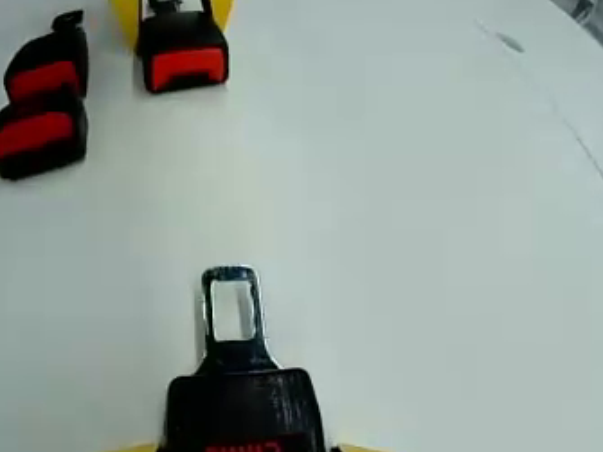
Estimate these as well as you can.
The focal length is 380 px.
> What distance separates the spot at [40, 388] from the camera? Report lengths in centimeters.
The depth is 11 cm.
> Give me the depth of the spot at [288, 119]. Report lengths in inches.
Maybe 9 in.
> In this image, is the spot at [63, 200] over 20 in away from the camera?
no
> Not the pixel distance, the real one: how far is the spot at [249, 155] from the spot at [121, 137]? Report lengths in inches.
Somewhere around 3 in.
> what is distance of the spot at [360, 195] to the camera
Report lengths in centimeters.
The spot at [360, 195] sits about 20 cm away.
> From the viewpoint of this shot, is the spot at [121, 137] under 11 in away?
yes
